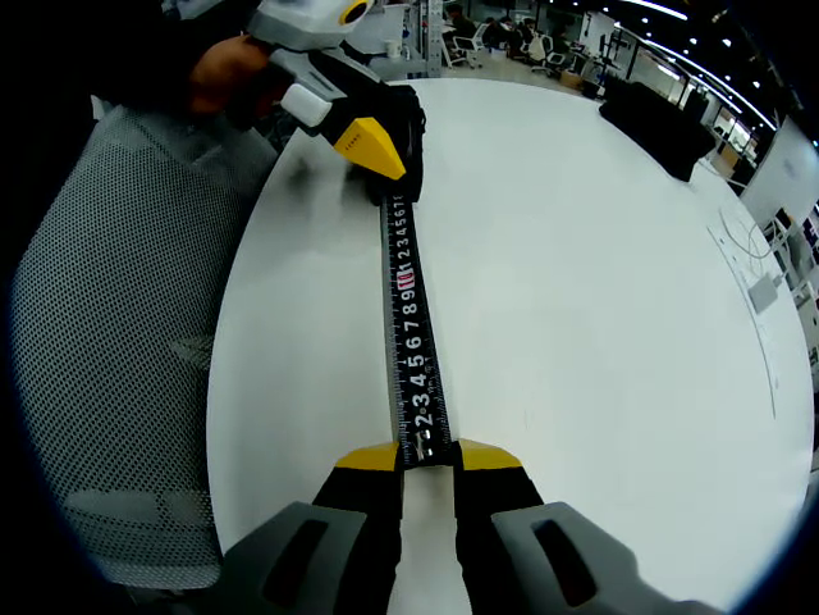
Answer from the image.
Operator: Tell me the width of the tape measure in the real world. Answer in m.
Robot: about 0.023 meters
